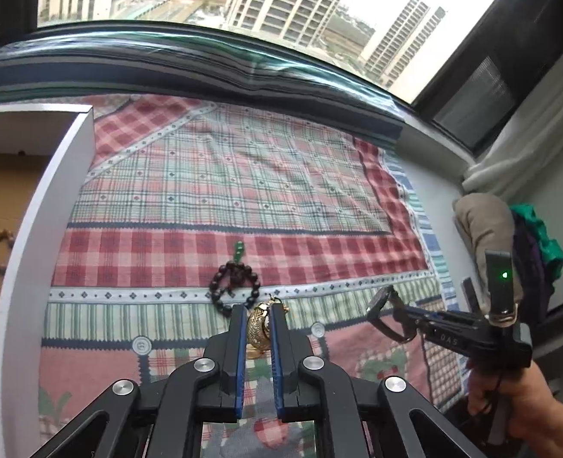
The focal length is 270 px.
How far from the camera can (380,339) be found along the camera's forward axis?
1.314 feet

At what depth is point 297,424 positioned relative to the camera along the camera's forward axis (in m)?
0.275

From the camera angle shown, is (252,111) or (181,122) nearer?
(181,122)

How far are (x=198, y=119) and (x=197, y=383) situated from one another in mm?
507

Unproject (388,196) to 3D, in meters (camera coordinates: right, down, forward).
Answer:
(0.271, -0.083, 0.633)

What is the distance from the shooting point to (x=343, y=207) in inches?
20.85

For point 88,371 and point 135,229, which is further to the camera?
point 135,229

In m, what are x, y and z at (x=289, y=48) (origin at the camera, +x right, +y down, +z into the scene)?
(0.035, -0.498, 0.614)

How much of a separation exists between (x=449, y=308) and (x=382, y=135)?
531 mm

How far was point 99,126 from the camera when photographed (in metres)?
0.381

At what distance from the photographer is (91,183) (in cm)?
32.7

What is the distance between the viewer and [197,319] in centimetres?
30.3

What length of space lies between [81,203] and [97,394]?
0.264 m

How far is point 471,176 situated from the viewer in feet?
3.138

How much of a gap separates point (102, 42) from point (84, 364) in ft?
1.925

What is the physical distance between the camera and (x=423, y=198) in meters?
0.740

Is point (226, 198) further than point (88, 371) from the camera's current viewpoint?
Yes
